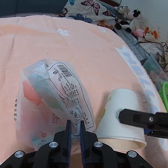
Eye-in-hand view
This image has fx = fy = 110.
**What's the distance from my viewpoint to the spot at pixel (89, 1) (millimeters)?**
About 860 millimeters

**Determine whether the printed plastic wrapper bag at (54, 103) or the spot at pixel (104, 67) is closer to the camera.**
The printed plastic wrapper bag at (54, 103)

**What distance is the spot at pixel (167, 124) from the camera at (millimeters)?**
About 95 millimeters

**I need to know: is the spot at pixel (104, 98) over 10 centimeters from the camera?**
Yes

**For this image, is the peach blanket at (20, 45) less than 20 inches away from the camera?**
Yes

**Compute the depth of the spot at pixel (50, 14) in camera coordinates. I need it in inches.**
About 35.1 inches

